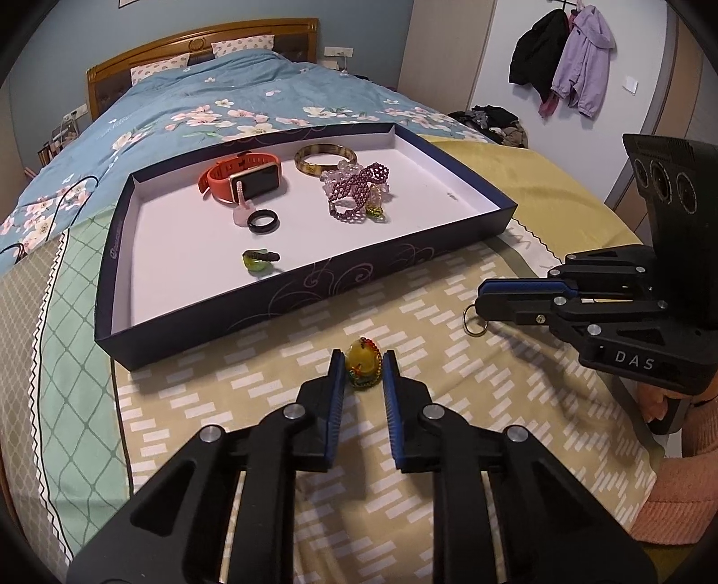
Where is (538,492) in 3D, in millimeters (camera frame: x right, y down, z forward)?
(42, 48, 42)

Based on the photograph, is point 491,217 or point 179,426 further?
point 491,217

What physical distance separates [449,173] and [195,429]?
0.290m

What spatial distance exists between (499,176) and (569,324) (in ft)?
0.911

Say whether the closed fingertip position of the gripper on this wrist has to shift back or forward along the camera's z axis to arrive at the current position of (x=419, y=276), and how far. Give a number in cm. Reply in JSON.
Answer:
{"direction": "forward", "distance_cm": 4.4}

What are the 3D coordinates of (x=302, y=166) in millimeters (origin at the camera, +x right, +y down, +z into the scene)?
(-55, -113, 233)

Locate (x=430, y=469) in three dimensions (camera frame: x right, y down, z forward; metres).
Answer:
(0.019, 0.051, 0.065)

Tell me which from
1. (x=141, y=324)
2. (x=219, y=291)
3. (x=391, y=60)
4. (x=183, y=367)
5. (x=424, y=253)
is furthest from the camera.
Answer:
(x=391, y=60)

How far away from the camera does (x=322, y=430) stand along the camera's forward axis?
7.5 centimetres

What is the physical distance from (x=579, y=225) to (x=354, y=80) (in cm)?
123.8

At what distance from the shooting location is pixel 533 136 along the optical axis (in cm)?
127.3

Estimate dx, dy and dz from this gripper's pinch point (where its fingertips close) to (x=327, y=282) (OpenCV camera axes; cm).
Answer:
(-1.7, -3.8, 1.1)

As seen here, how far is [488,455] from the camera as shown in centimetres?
6.3

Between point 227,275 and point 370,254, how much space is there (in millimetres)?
87

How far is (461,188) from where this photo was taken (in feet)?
0.810

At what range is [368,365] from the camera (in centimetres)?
12.3

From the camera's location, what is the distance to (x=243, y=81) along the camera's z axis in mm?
1028

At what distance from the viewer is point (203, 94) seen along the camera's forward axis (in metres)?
0.754

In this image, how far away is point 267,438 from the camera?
2.61 inches

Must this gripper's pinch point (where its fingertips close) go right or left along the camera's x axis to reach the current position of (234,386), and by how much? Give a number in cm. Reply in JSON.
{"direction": "left", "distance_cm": 6.0}

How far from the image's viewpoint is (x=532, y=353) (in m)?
0.146

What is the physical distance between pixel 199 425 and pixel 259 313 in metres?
0.063

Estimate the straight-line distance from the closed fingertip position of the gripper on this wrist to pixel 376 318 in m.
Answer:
0.029

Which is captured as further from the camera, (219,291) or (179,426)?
(219,291)

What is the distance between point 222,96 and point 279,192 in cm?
85.2

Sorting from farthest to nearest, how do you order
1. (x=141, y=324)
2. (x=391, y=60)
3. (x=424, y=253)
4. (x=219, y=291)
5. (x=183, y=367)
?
(x=391, y=60), (x=424, y=253), (x=219, y=291), (x=183, y=367), (x=141, y=324)
